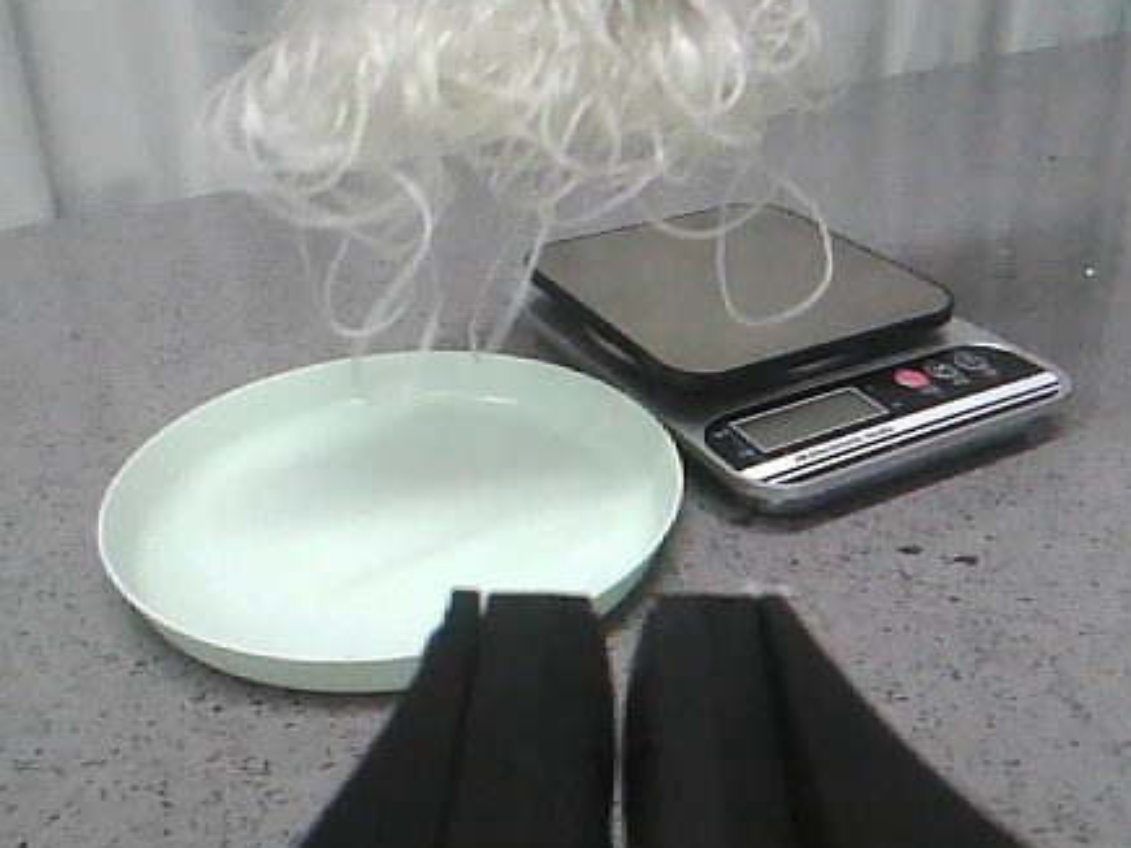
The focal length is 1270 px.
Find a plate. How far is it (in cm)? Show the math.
Pixel: (295, 531)
Edge pixels: (137, 608), (647, 414)
Size in the image = sqrt((647 - 137)^2 + (608 - 414)^2) = 546 px
Actual size ≈ 17.7 cm
Distance = focal length * actual size / size in the image = 1270 * 17.7 / 546 = 41.2 cm
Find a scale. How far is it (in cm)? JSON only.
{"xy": [804, 362], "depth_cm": 46.7}
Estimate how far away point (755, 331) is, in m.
0.477
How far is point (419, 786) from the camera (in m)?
0.083
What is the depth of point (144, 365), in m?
0.542
